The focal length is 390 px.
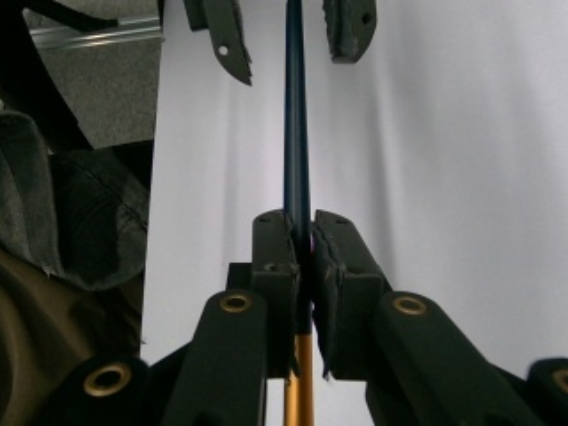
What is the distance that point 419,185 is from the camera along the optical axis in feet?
0.681

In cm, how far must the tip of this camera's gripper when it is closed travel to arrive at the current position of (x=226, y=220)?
10.4

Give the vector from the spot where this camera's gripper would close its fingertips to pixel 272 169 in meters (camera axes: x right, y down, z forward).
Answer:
(-0.009, -0.033, 0.106)

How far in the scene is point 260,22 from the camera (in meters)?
0.255

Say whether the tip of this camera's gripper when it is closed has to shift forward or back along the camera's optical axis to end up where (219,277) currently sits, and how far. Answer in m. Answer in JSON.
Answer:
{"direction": "forward", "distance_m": 0.088}

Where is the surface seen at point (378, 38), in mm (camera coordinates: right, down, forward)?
(58, -108, 242)

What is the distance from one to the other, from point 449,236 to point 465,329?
4.4 centimetres

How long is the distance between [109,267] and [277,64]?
0.622ft

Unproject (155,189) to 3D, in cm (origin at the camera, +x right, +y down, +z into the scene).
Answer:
(-7.5, -1.4, 22.1)

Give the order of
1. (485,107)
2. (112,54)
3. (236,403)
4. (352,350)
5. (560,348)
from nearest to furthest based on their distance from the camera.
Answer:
(236,403), (352,350), (560,348), (485,107), (112,54)

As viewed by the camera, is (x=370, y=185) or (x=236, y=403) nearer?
(x=236, y=403)

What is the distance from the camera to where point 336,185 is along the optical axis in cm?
21.2

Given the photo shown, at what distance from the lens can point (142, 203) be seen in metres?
0.302

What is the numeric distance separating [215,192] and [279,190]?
0.120 feet

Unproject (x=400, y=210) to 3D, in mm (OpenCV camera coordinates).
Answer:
(60, -1, 204)

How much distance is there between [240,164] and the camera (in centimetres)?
22.2

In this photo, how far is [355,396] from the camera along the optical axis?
0.177 metres

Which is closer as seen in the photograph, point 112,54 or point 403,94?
point 403,94

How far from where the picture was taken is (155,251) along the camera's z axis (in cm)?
20.9

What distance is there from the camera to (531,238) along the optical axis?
194mm

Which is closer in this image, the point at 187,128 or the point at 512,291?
the point at 512,291

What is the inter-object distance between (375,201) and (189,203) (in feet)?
0.337

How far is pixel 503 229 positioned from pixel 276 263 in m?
0.164

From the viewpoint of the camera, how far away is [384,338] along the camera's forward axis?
0.209 feet

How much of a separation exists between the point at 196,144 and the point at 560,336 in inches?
8.12

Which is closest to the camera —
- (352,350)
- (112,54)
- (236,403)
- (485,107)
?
(236,403)

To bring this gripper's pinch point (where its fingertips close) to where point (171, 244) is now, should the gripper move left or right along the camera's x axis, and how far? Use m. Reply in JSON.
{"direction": "left", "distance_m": 0.064}
